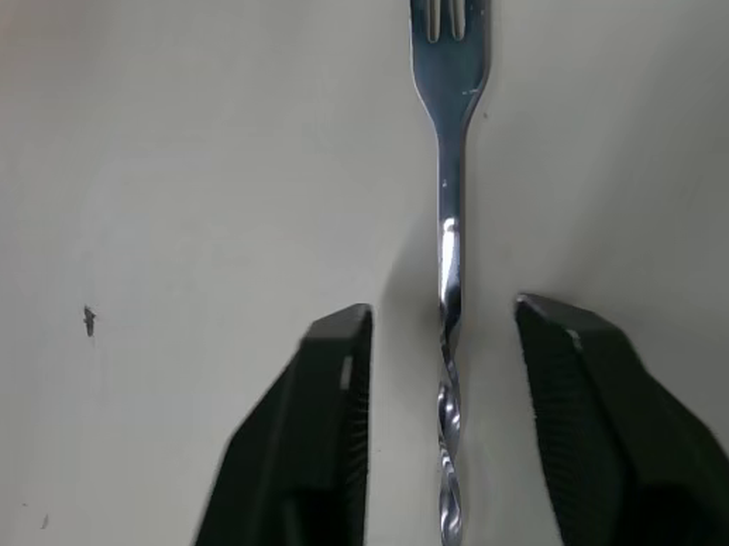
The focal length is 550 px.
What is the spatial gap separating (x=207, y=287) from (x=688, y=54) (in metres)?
0.101

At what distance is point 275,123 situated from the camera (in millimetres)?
113

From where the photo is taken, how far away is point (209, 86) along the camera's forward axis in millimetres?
118

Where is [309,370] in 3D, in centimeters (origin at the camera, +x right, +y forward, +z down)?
(-0.7, 7.3, 1.3)

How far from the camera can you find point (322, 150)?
11.0 centimetres

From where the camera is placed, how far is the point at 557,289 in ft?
0.316

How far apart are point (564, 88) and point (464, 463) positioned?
0.070 meters

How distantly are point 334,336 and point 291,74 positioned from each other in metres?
0.057

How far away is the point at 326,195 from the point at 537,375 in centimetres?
5.3

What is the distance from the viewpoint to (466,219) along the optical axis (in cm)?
10.1

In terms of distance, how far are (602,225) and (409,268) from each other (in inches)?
1.39

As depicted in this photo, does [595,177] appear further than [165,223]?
No

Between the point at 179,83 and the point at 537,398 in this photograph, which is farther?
the point at 179,83

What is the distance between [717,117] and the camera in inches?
3.36

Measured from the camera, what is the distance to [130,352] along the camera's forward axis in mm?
133

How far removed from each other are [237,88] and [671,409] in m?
0.098

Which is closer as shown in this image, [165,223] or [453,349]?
[453,349]

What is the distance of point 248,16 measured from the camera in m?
0.113

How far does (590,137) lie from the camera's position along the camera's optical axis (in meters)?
0.092

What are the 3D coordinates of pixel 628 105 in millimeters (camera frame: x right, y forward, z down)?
(44, 90, -28)

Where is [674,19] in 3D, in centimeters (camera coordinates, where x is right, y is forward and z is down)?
(5.0, 8.6, -4.1)
